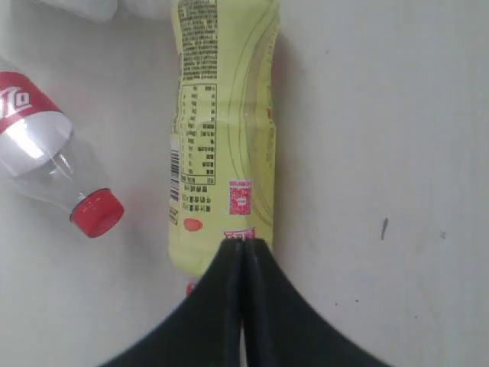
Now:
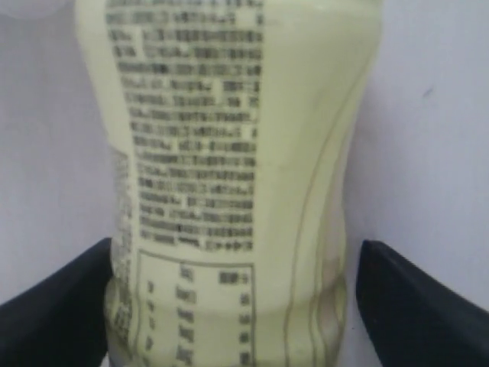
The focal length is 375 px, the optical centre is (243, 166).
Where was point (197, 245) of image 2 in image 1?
[199, 77]
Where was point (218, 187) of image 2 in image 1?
[206, 56]
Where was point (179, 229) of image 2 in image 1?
[194, 73]
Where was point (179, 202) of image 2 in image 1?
[194, 64]
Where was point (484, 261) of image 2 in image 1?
[351, 138]
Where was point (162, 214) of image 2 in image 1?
[189, 69]
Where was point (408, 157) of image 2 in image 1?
[311, 86]
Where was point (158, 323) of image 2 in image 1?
[186, 109]
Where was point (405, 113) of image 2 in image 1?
[308, 64]
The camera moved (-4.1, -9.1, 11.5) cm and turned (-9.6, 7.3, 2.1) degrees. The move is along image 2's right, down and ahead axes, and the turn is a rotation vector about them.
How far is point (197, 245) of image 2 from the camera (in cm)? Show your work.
Same point in image 1: (199, 77)
Lens distortion: small
Corrected for the turn = (199, 77) rotated by (9.6, -7.3, -2.1) degrees = (141, 7)
Disparity in y = 7 - 245 = -238 px
Pixels from centre = 7 - 166 = -159 px
Depth = (focal length · move down - pixels from centre · move ahead) / disparity = (375 · (-9.1) - (-159) · 11.5) / (-238) = (-3412.5 - (-1828.5)) / (-238) = -1584 / (-238) = 6.7 cm
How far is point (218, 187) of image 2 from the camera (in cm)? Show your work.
Same point in image 1: (206, 56)
Lens distortion: small
Corrected for the turn = (206, 56) rotated by (9.6, -7.3, -2.1) degrees = (147, -17)
Disparity in y = -17 - 187 = -204 px
Pixels from centre = -17 - 166 = -183 px
Depth = (focal length · move down - pixels from centre · move ahead) / disparity = (375 · (-9.1) - (-183) · 11.5) / (-204) = (-3412.5 - (-2104.5)) / (-204) = -1308 / (-204) = 6.4 cm
